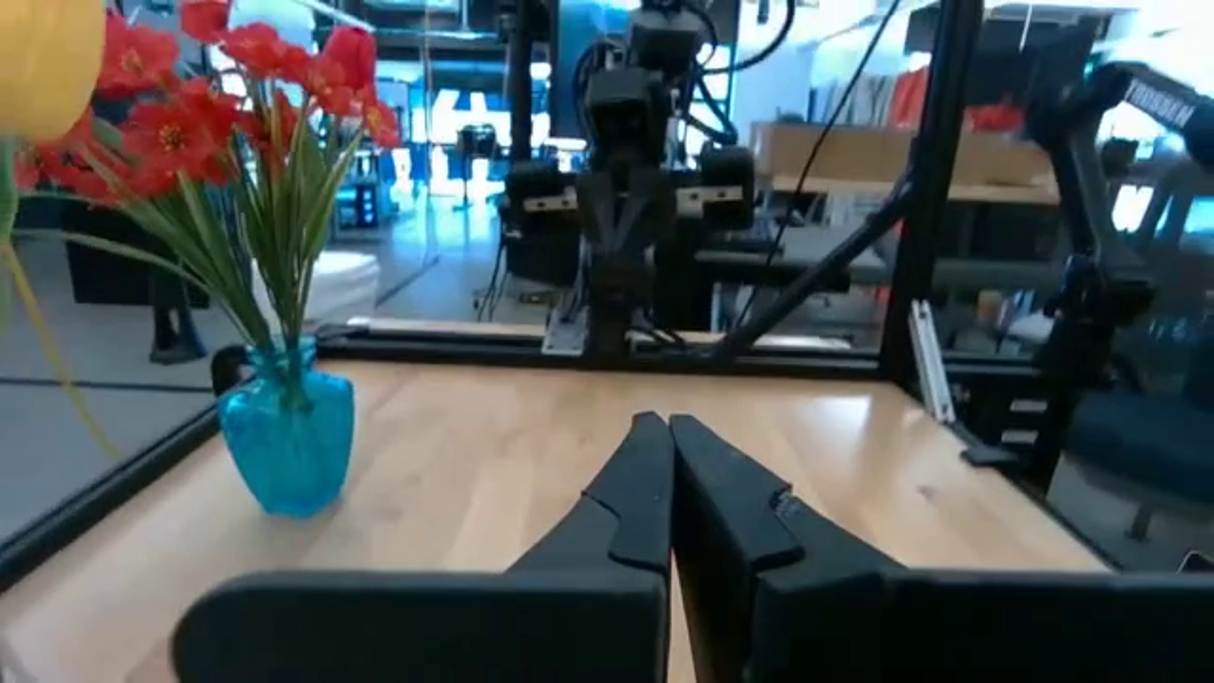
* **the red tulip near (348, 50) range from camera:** 36 cm.
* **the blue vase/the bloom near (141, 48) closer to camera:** The bloom.
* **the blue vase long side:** 13 cm.
